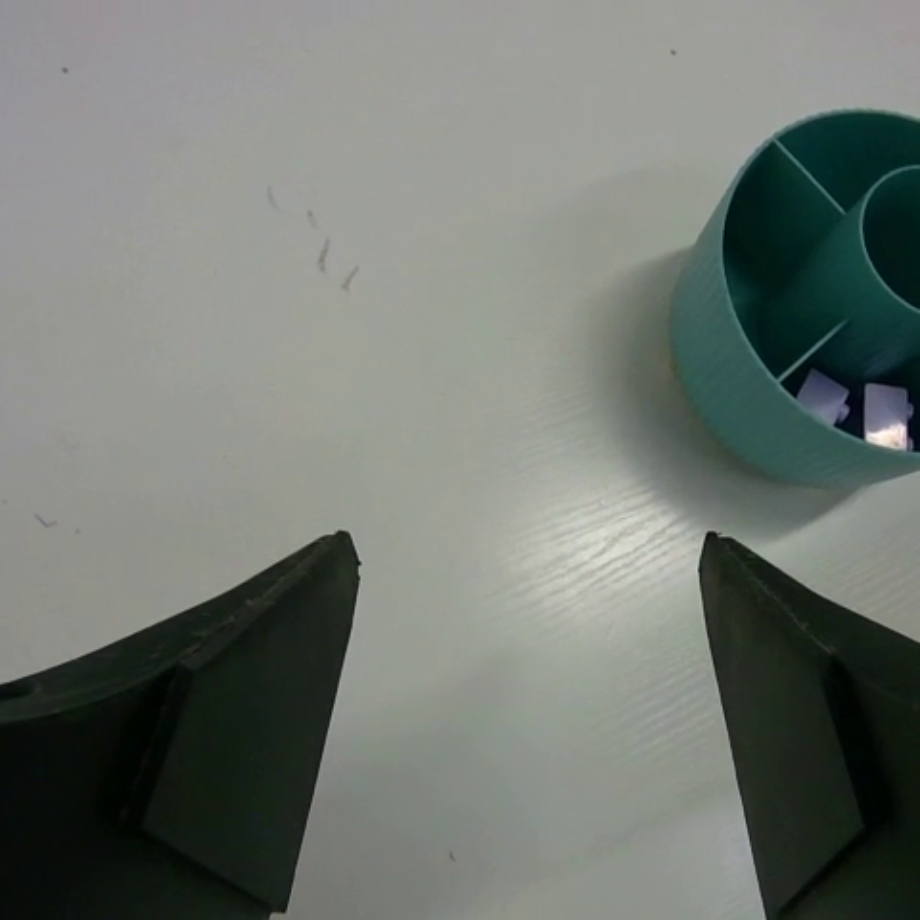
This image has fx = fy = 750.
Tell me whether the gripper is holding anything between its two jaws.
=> No, there is nothing between the gripper's jaws.
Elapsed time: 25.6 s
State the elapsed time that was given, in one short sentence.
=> The elapsed time is 25.6 s.
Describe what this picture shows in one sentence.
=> Two dark gripper jaws are open above a pale, lightly marked surface, with a round teal divided container holding a few small light purple blocks at the right edge.
To get my fingers lined up with the spot located at (706, 326), which way and how far do I move sideways (mm)?
=> 68 right
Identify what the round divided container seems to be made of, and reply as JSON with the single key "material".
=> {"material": "plastic"}
